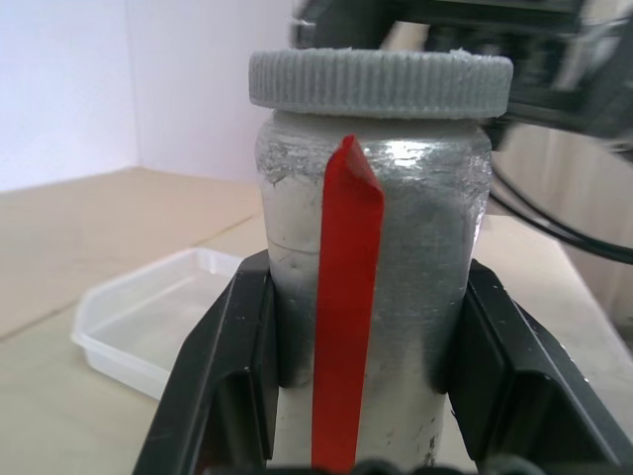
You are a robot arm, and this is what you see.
### how long is the thing, the ridged grey lid
A) 0.8 inches
B) 0.4 inches
C) 1.7 inches
D) 0.2 inches
C)

### the depth at the ridged grey lid?
A) 1.4 inches
B) 2.3 inches
C) 0.9 inches
B)

### What's the depth of the vertical red strip in this frame?
A) 4.9 inches
B) 1.1 inches
C) 2.4 inches
D) 10.3 inches
C)

